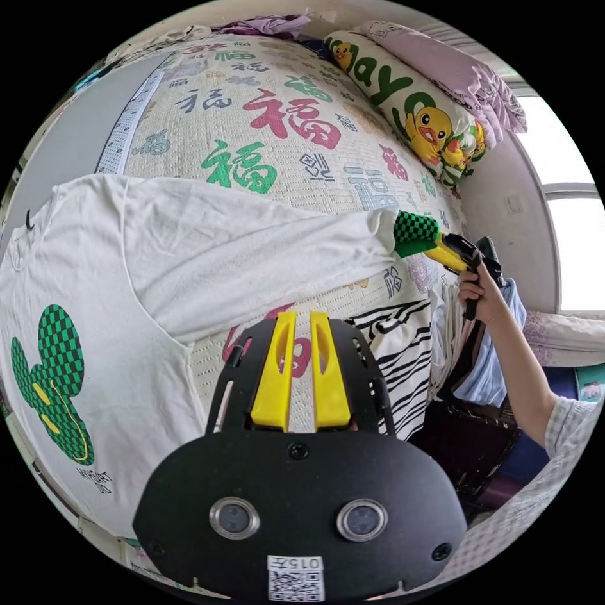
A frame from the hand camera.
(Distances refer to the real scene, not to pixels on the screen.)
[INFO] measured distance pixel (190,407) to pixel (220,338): 5.0 inches
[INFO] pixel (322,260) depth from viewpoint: 12.7 inches
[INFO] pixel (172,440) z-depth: 7.7 inches
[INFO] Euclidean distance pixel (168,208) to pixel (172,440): 14.9 inches
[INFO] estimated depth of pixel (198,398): 9.0 inches
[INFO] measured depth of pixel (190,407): 8.7 inches
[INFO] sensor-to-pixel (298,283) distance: 11.9 inches
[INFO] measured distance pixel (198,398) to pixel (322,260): 12.4 inches
